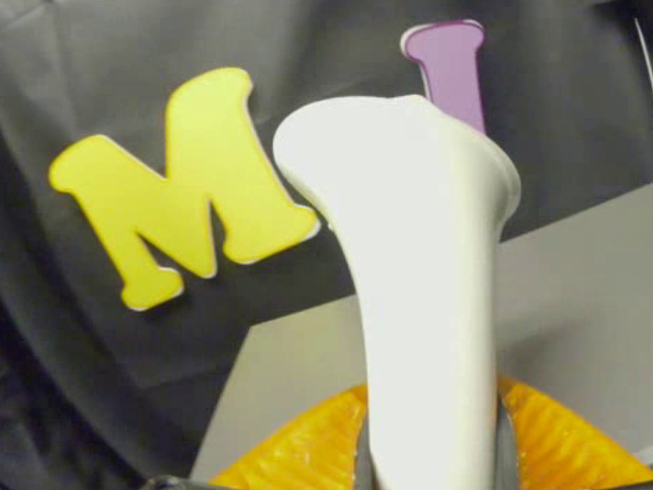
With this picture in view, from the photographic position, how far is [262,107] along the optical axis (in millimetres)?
626

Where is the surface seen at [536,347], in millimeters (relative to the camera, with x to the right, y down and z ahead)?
(130, 79, 259)

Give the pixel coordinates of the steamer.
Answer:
[421, 322]

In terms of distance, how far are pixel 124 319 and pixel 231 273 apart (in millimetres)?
232

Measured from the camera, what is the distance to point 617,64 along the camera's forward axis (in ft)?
1.707

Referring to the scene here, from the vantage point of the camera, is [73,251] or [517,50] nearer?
[517,50]

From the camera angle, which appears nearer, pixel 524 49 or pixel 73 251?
pixel 524 49

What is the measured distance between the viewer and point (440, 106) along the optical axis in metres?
0.637

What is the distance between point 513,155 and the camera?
665 mm

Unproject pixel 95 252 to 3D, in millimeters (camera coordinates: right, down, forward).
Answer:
(-394, 25, 679)

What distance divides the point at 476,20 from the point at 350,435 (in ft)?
2.271

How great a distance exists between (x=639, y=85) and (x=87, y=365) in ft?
3.599

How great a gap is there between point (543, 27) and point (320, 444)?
70.2cm

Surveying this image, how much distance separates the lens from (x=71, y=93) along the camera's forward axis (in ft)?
1.933

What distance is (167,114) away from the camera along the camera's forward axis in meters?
0.617

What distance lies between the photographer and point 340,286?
72.8 centimetres

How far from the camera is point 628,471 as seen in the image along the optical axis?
6.9 centimetres

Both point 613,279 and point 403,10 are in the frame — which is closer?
point 613,279
